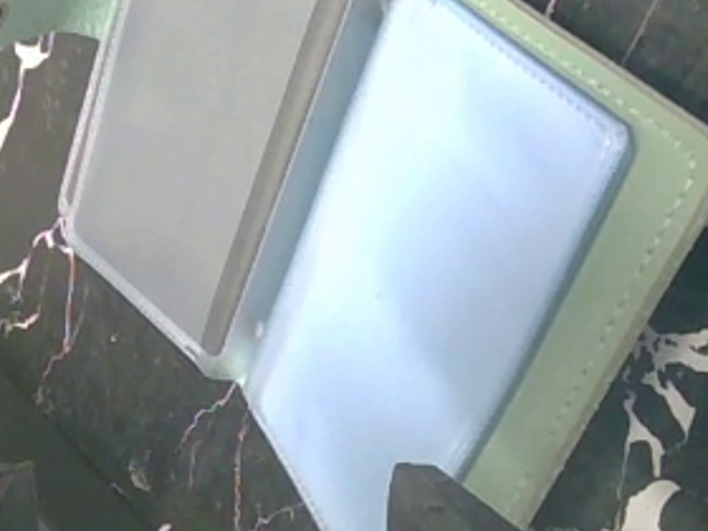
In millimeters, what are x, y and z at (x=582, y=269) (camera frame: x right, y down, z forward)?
(32, 1, 163)

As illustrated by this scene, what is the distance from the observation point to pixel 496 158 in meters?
0.17

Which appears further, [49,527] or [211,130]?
[49,527]

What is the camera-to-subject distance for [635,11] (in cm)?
17.4

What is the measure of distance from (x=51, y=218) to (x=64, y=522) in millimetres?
92

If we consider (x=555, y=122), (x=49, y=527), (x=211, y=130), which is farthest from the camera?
(x=49, y=527)

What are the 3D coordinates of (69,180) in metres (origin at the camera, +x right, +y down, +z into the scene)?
(-0.068, -0.020, 0.256)

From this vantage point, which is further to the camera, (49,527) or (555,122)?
(49,527)

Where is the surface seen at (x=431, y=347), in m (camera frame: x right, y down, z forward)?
(0.012, 0.013, 0.179)

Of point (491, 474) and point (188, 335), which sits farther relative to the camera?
point (188, 335)

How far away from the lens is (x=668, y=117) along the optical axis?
15.7 cm

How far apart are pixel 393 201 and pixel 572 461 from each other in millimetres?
52

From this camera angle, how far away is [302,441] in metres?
0.20

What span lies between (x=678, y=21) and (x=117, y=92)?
120 mm

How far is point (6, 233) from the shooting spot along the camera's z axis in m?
0.33

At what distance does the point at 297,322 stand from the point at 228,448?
5.7 centimetres

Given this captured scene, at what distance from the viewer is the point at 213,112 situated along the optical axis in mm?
219

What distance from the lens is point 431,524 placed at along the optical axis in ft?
0.39

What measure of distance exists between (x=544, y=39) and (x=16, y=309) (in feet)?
0.69

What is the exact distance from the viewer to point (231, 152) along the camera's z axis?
21.8cm

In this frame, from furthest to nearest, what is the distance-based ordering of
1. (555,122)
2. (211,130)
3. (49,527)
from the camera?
(49,527), (211,130), (555,122)

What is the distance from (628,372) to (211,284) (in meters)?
0.09

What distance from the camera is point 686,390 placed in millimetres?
170
